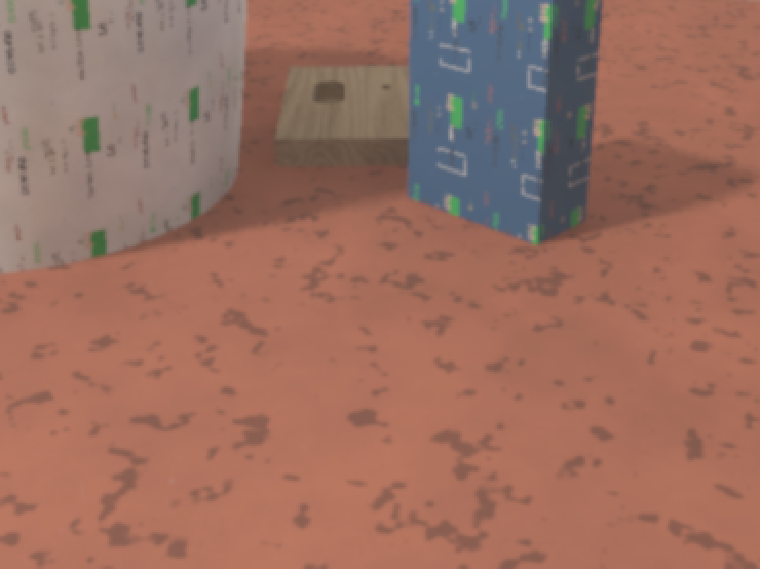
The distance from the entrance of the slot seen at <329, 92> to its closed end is 1 cm.
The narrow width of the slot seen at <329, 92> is 2 cm.
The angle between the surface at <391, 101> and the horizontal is 1°.
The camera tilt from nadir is 62°.
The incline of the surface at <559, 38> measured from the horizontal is 90°.
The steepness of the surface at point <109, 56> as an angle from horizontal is 86°.
